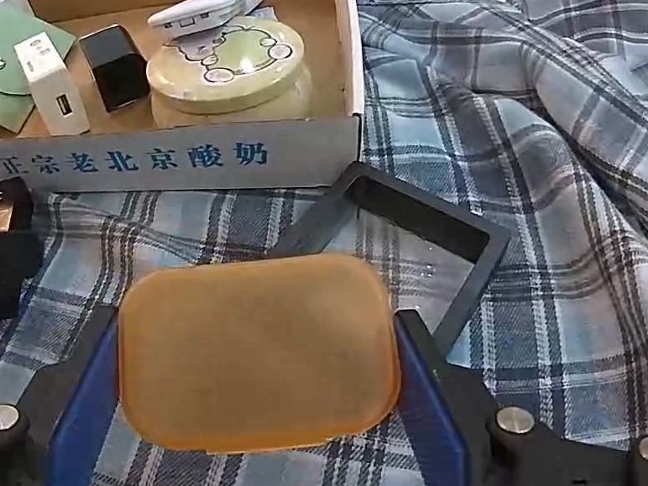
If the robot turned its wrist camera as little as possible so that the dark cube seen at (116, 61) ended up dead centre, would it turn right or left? Left
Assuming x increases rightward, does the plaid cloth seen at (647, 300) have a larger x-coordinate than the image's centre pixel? Yes
